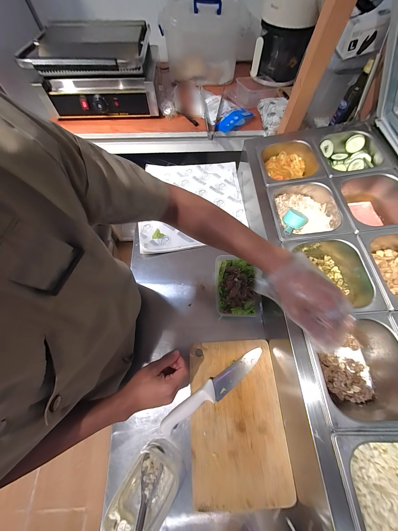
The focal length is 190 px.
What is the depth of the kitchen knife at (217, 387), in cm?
43.5
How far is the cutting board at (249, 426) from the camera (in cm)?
42.8
